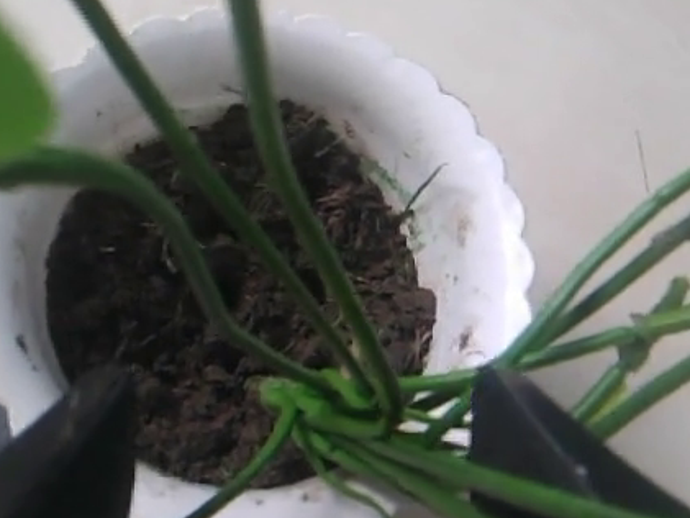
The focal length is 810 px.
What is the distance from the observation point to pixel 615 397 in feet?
0.90

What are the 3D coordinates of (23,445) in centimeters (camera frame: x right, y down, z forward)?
(-3.6, 2.1, 9.1)

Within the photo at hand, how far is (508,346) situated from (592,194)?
139 mm

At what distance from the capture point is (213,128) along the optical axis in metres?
0.21

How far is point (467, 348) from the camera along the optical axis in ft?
0.60

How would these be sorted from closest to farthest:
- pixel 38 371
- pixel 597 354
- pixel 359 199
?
pixel 38 371 → pixel 359 199 → pixel 597 354

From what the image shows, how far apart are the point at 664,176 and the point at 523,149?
0.05m

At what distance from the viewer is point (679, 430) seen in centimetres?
27.4

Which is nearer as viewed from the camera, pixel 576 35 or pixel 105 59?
pixel 105 59

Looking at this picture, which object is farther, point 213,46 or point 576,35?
point 576,35

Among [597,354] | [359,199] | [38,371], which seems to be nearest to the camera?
[38,371]

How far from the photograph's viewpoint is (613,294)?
0.923 feet

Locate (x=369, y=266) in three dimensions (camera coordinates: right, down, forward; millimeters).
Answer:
(7, 2, 216)

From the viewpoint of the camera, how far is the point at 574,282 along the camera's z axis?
28.1 cm

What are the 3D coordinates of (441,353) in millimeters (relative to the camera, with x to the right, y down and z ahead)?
(22, 22, 191)

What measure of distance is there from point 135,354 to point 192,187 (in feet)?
0.15

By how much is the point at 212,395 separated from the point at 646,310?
0.16 m

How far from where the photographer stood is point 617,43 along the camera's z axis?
1.065 feet

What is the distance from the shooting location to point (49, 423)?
0.10 metres

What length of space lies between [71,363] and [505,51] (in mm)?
207

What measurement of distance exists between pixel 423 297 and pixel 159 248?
2.71 inches

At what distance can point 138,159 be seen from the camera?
0.21 metres

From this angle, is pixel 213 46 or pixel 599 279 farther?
pixel 599 279
